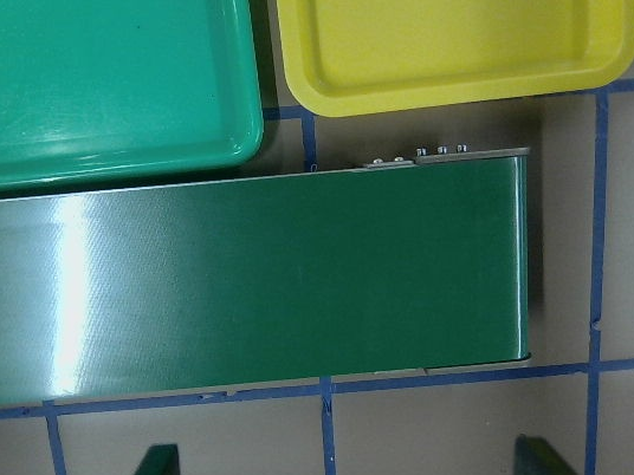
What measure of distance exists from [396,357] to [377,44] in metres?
0.240

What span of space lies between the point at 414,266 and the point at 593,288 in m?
0.188

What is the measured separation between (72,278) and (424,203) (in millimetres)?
253

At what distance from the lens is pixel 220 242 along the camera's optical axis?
38.4 cm

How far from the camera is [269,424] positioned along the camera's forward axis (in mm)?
485

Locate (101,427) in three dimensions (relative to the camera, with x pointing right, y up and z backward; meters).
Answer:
(-0.192, -0.169, -0.479)

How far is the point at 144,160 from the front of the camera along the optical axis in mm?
424

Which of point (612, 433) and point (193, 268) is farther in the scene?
point (612, 433)

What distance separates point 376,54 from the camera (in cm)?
43.4

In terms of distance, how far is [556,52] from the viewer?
43.9 centimetres

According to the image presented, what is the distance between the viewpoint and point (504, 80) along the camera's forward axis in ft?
1.361

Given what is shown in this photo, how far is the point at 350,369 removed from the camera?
1.319 ft

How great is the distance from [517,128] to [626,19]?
0.105m

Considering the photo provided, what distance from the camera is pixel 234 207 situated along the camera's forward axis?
0.380m

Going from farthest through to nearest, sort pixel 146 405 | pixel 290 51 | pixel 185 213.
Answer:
1. pixel 146 405
2. pixel 290 51
3. pixel 185 213

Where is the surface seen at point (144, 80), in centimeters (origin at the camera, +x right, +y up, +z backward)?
(-13.4, 12.2, -42.9)

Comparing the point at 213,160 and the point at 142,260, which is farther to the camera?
the point at 213,160

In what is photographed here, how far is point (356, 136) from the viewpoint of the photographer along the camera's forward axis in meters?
0.445

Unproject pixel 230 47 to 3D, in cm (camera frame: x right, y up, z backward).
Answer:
(-6.6, 14.5, -42.4)

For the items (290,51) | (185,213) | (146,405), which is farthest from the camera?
(146,405)

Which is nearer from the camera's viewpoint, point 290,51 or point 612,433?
point 290,51

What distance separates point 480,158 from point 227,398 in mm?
290

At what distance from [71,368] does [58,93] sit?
0.695ft
